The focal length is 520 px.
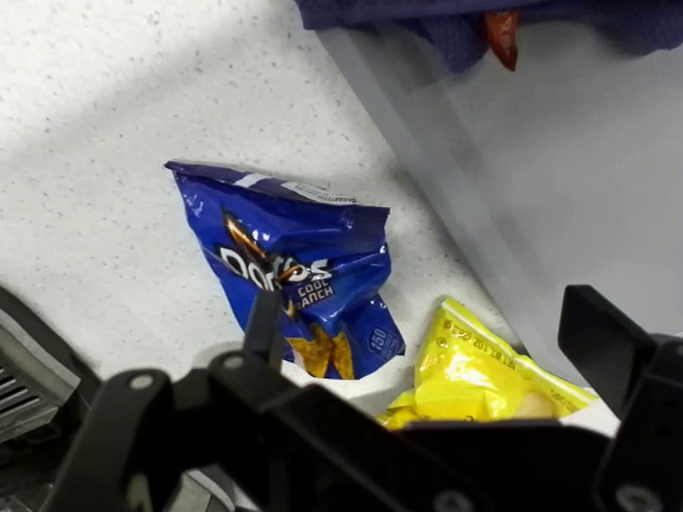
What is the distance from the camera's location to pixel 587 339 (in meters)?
0.15

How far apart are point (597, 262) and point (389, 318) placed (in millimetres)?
125

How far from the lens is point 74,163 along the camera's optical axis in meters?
0.29

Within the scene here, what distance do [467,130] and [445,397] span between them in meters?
0.17

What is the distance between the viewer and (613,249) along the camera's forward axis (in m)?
0.30

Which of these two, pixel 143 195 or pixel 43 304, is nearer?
pixel 143 195

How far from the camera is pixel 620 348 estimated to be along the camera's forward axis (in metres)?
0.13

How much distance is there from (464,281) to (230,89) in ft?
0.58

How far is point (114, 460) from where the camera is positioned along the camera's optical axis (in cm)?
8.3

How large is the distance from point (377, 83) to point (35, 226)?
232 millimetres

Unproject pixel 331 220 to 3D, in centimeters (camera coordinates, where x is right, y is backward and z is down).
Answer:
(-0.5, -24.4, -1.7)

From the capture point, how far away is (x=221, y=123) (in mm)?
268

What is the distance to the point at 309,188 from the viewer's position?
0.27m

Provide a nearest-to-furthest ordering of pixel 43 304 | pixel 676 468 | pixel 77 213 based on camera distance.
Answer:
pixel 676 468, pixel 77 213, pixel 43 304

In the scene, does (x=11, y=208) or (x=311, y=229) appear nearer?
(x=311, y=229)

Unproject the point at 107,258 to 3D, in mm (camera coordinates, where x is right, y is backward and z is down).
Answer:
(-152, -332, 2)

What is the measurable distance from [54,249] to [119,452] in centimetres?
28.8

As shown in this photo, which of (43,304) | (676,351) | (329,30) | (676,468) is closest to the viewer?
(676,468)

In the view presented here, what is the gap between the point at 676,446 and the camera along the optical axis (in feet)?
0.26

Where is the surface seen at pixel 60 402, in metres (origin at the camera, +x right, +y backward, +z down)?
(-0.199, -0.362, 0.103)

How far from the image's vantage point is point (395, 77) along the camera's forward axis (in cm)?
24.2

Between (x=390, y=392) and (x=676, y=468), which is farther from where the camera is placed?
(x=390, y=392)

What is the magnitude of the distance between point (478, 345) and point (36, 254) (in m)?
0.29
